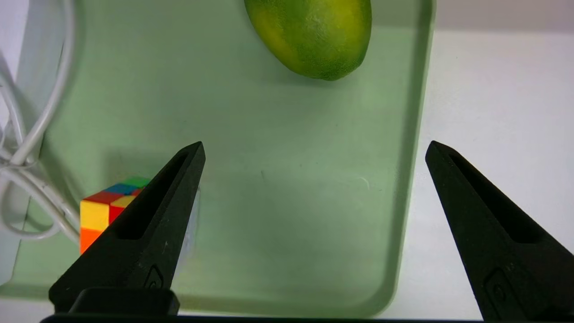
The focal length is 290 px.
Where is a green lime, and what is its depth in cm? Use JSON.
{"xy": [313, 35], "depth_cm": 14.6}
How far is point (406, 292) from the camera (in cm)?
24.0
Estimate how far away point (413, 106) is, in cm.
21.0
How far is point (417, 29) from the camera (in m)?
0.200
